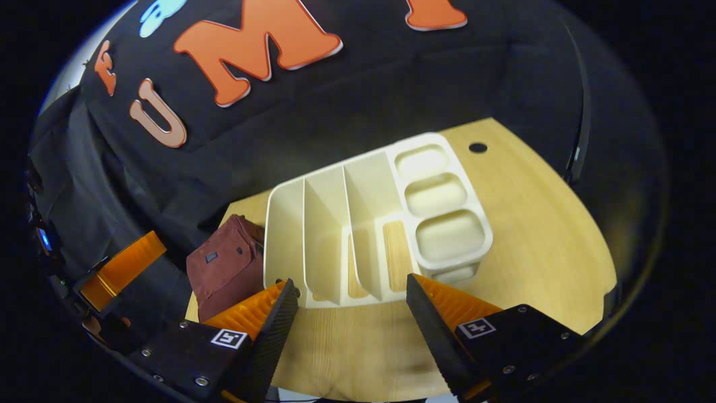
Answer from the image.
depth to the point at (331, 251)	422 mm
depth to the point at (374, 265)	390 mm
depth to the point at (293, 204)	442 mm
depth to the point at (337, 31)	315 mm
